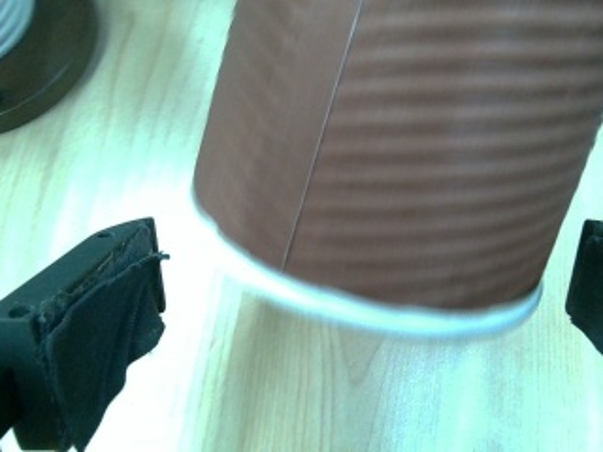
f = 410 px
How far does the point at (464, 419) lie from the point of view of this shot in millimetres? Its depth is about 163 mm.
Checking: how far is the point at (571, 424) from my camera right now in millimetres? 167 mm.
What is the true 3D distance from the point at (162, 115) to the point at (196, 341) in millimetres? The distance is about 99 mm.
